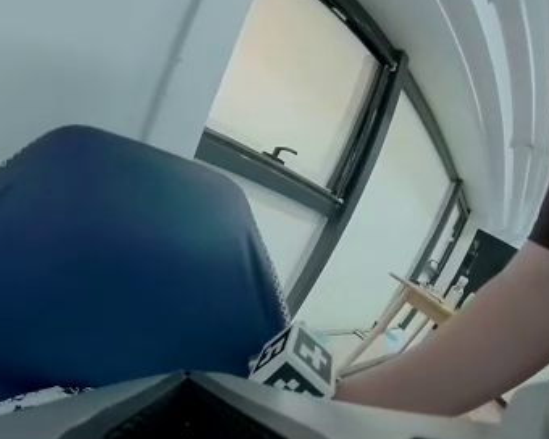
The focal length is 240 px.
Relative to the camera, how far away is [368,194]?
4.806 feet

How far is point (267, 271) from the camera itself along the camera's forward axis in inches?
13.28

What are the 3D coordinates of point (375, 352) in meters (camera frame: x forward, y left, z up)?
(2.430, -1.132, -1.325)

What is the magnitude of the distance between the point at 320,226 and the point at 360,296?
0.976m

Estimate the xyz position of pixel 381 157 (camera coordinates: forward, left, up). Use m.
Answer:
(1.428, -0.610, 0.347)

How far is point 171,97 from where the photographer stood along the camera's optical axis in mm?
394

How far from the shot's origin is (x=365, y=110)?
121.0 cm

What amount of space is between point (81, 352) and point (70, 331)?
0.037 meters

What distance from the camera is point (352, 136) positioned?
48.65 inches

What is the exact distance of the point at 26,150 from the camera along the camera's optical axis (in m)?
0.175

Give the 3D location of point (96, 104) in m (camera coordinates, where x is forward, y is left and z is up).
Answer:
(0.324, 0.282, 0.212)

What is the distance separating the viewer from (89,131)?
0.744 feet

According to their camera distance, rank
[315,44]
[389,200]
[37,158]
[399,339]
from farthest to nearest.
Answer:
[399,339] > [389,200] > [315,44] > [37,158]

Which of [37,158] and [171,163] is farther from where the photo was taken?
[171,163]

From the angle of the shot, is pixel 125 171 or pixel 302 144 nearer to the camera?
pixel 125 171

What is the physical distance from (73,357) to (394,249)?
2.167m

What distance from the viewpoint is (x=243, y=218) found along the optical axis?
0.341 meters

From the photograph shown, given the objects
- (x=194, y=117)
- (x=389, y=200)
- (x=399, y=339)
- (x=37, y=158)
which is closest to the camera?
(x=37, y=158)

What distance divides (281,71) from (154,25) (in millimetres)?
649

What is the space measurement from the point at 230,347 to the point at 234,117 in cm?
77.7

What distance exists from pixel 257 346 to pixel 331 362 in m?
0.116

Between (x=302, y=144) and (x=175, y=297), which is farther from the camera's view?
(x=302, y=144)

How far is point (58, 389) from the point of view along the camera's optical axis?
7.54 inches
